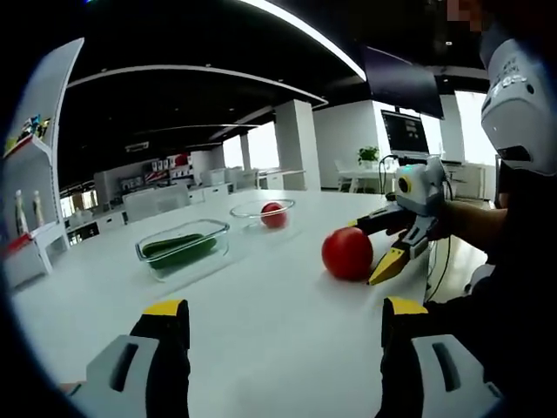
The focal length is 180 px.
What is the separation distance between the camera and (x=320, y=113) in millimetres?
4768

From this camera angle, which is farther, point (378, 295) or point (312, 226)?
point (312, 226)

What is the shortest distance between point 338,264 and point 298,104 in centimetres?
462.9

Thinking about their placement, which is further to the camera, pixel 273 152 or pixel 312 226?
pixel 273 152

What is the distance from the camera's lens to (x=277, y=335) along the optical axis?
6.39 inches

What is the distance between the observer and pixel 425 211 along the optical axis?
0.672 feet

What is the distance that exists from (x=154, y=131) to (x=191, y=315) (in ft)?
18.419

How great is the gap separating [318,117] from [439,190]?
5.451 meters

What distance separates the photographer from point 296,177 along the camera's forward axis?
14.262ft

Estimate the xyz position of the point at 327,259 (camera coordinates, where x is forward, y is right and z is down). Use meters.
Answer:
(0.242, 0.059, 0.066)

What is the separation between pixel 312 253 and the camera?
1.090ft

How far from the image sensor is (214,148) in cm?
586.8

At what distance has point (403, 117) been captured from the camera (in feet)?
2.474

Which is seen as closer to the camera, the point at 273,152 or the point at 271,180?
the point at 271,180

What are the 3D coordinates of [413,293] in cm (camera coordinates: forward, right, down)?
(17.8, 16.8, 10.6)

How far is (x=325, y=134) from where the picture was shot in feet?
15.966

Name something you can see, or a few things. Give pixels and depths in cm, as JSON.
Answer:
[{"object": "monitor", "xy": [405, 135], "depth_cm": 75.7}]

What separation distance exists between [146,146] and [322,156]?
236.37 inches
